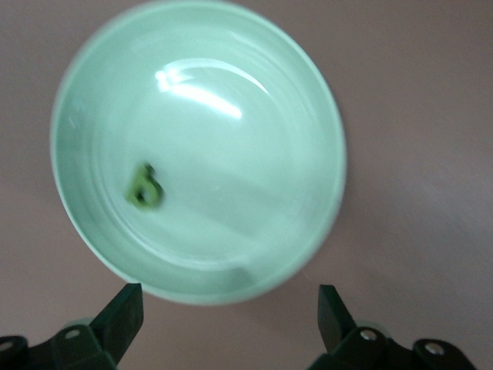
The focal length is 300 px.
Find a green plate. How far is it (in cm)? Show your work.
Position in the image: (254, 115)
Endpoints: (51, 152), (345, 152)
Apparent span = 345 - 51 = 294 px
True span ≈ 19.9 cm
Distance = focal length · true span / apparent span = 300 · 19.9 / 294 = 20.3 cm
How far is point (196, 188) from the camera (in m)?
0.222
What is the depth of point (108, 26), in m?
0.212
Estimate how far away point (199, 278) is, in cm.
22.4
